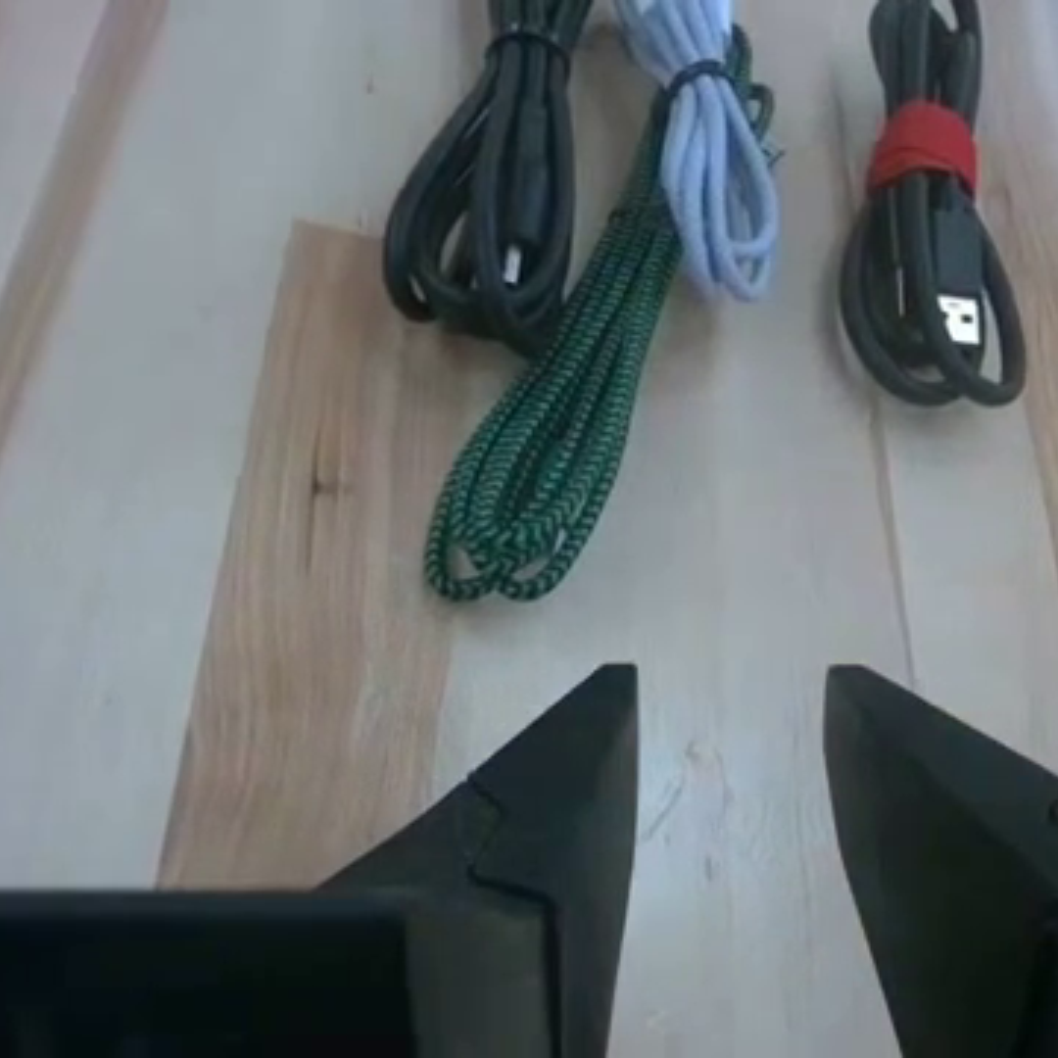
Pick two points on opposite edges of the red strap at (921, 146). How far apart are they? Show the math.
Real span ≈ 2.5 cm
Edge pixels: (877, 146), (977, 146)
Span in pixels = 977 − 877 = 100 px
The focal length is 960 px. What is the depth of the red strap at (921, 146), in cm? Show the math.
Depth = focal length × real span ÷ span in pixels = 960 × 2.5 ÷ 100 = 24.0 cm
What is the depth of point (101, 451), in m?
0.161
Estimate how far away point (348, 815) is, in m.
0.150
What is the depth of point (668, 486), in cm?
19.7
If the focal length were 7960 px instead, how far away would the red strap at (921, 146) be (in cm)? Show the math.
Depth = focal length × real span ÷ span in pixels = 7960 × 2.5 ÷ 100 = 199.0 cm
